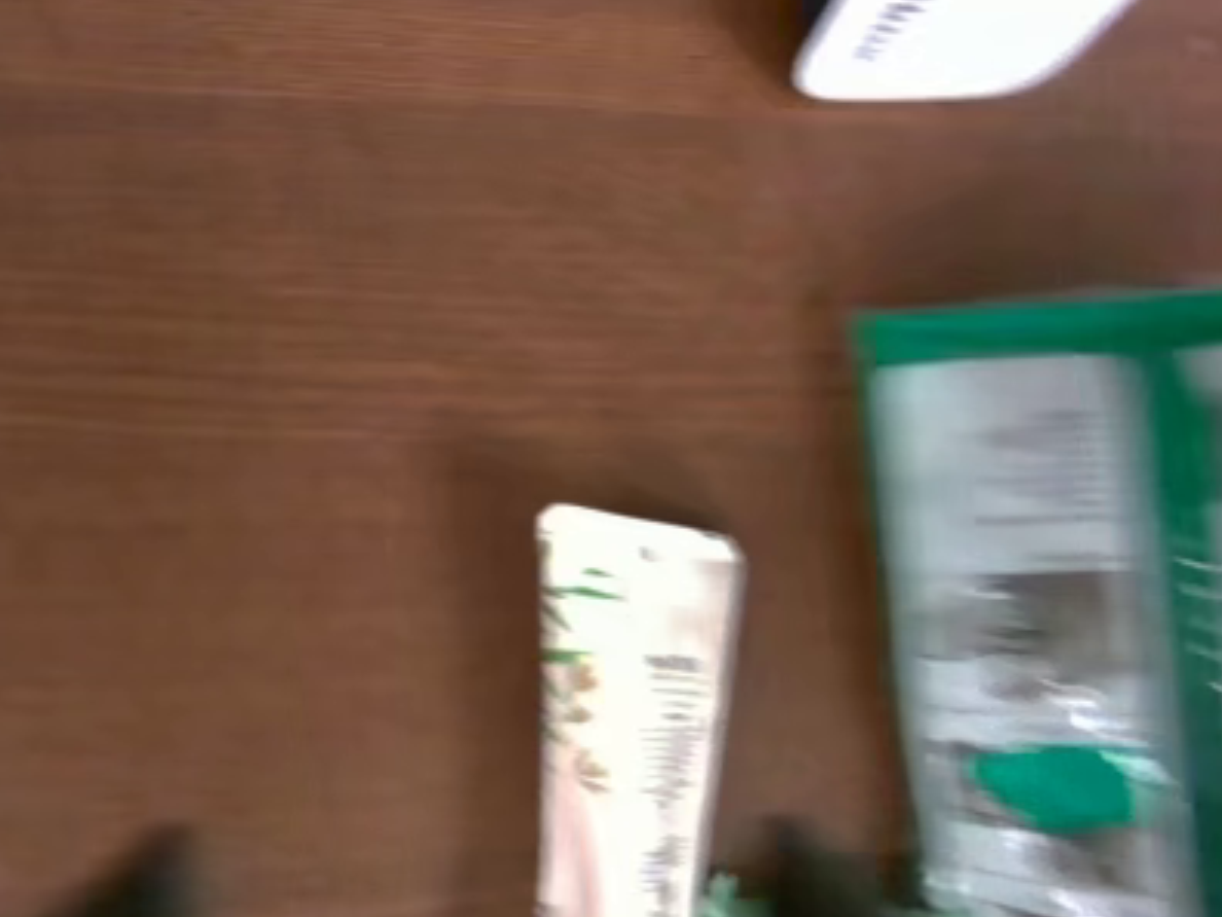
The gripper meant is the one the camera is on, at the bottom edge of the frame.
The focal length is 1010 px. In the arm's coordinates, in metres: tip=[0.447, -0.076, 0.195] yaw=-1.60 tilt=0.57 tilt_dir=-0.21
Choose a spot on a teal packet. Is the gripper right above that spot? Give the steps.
Teal packet: at (1149, 452)
Spot straight below the gripper: (398, 705)
Offset right in the image ~ 0.197 m
Offset up in the image ~ 0.072 m
Image right, in the arm's axes = (cos(yaw), sin(yaw)) = (cos(-1.60), sin(-1.60)) = (-0.029, -1.000)
Image up, in the arm's axes = (-sin(yaw), cos(yaw)) = (1.000, -0.029)
Move = offset right * image right + offset up * image up = 0.197 * (-0.029, -1.000) + 0.072 * (1.000, -0.029) = (0.066, -0.199) m
Target = tip + move = (0.447, -0.076) + (0.066, -0.199) = (0.513, -0.275) m
Distance to move = sqrt(0.066**2 + (-0.199)**2) = 0.210 m
Lined up (within 0.02 m)? 0.210 >= 0.02, so no
